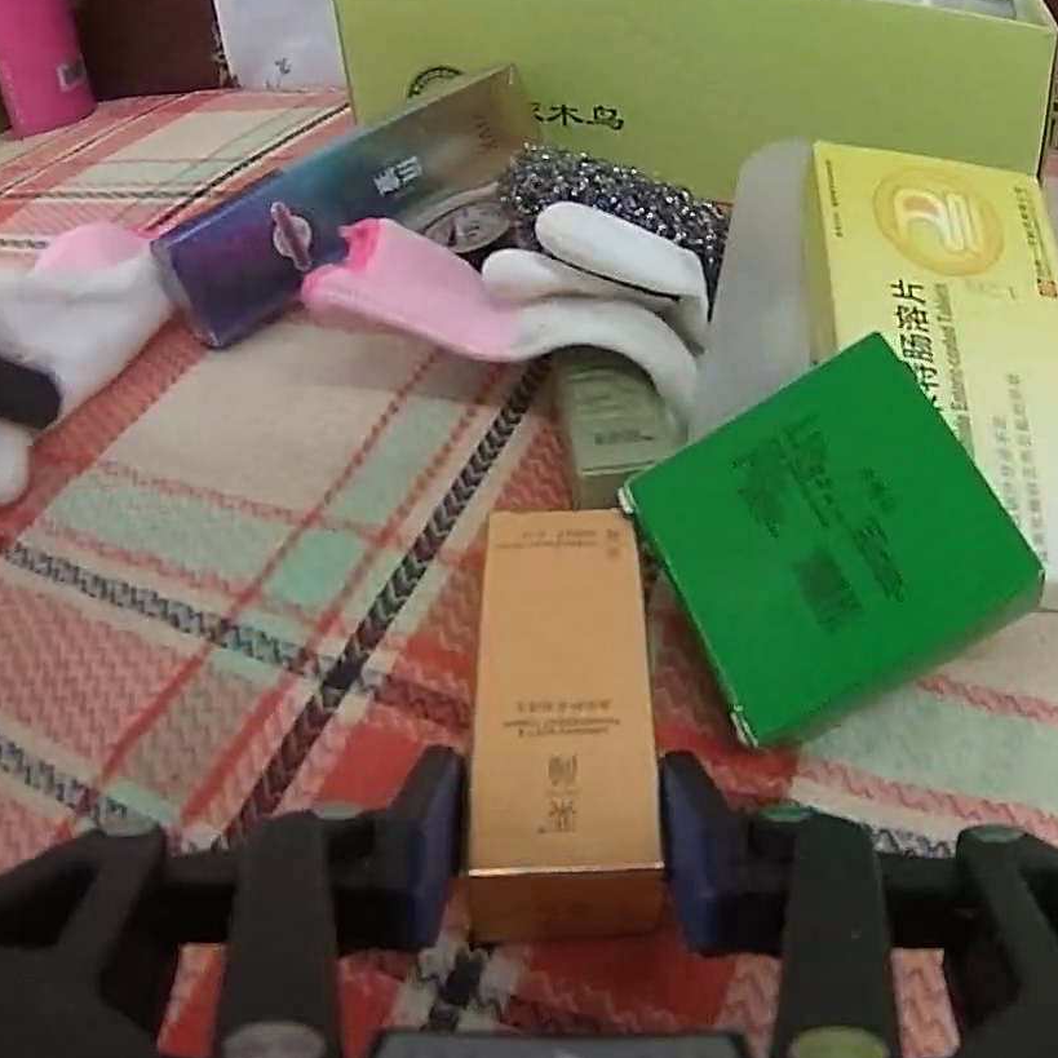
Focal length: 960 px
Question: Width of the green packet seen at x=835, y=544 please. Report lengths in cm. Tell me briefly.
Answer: Looks like 6.1 centimeters.

